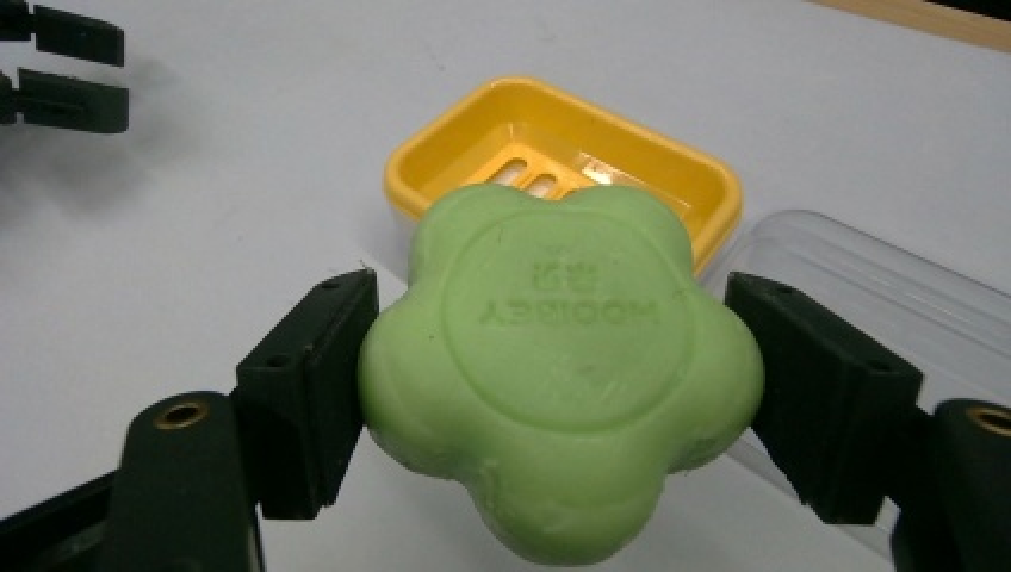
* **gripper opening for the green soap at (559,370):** 5.2 centimetres
